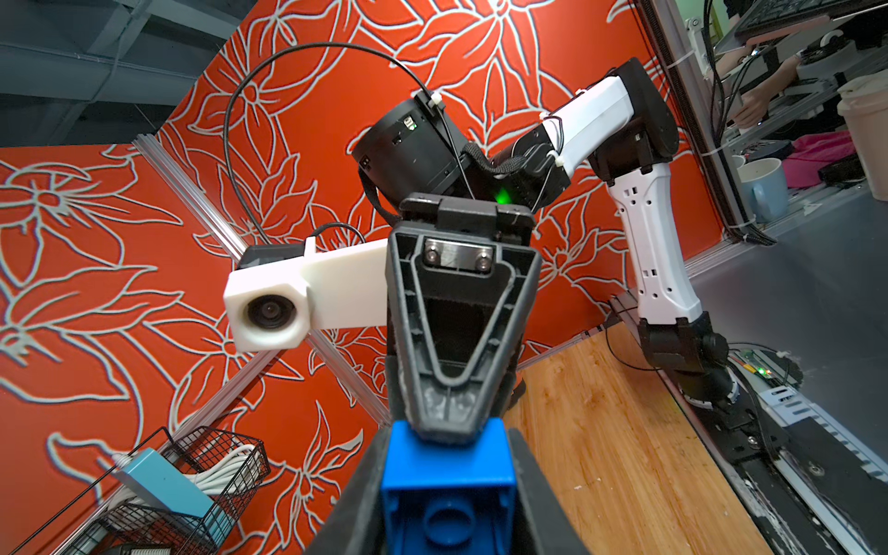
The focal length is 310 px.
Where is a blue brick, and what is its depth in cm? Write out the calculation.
Pixel: (447, 476)
Edges: (381, 486), (515, 486)
Apparent size = 515 - 381 = 134 px
Physical size ~ 2.9 cm
Depth = focal length * physical size / apparent size = 310 * 2.9 / 134 = 6.7 cm
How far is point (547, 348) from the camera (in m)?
0.816
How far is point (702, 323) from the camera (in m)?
0.402
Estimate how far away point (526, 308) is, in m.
0.116
